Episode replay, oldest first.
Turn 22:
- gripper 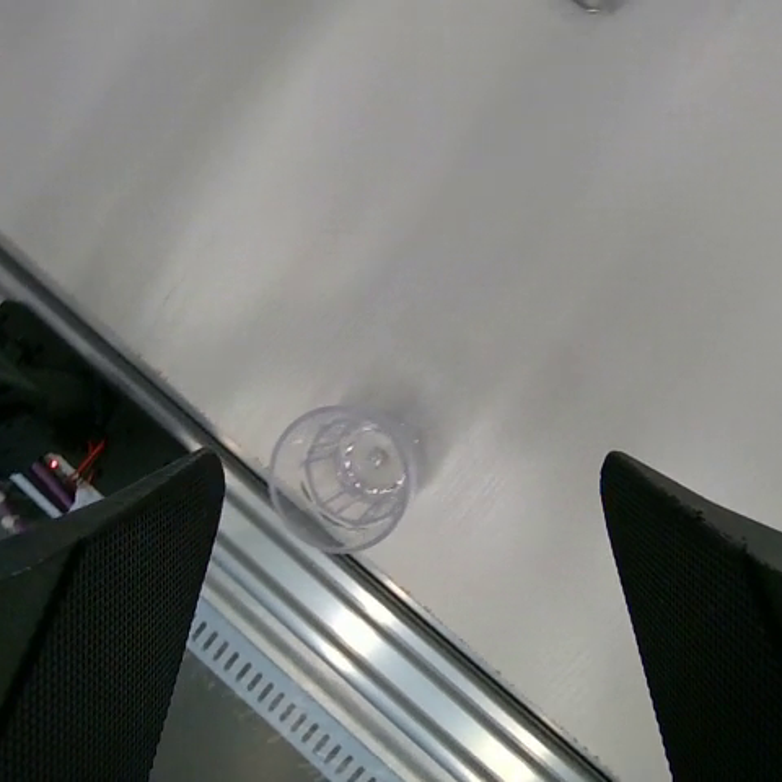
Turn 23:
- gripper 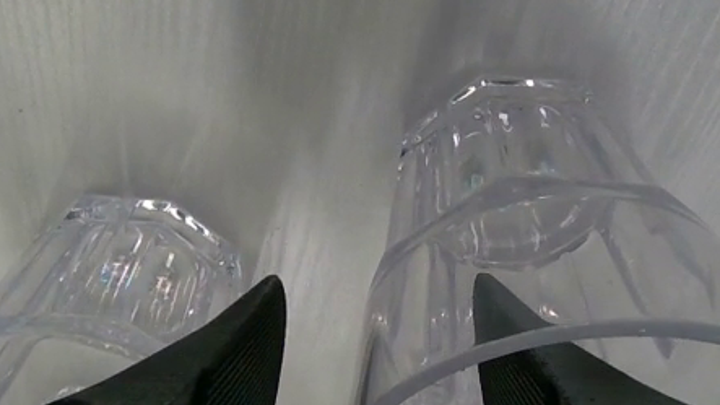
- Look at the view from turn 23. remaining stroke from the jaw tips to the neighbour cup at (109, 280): 25 mm.
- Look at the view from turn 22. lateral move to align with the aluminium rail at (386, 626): Left by 20 mm.
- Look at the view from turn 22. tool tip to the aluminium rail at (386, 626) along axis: 77 mm.
